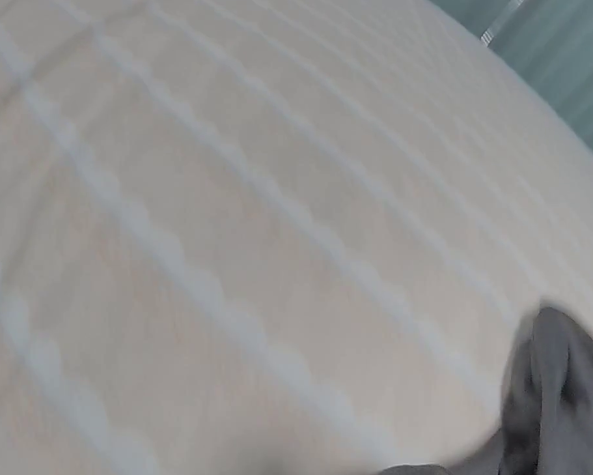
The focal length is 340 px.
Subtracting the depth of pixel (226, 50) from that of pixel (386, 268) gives -100 mm.
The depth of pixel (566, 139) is 711 mm.
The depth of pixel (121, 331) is 151 mm.
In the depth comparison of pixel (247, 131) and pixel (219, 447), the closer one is pixel (219, 447).
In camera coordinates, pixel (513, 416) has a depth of 163 mm.
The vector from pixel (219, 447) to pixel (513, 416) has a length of 176 mm.
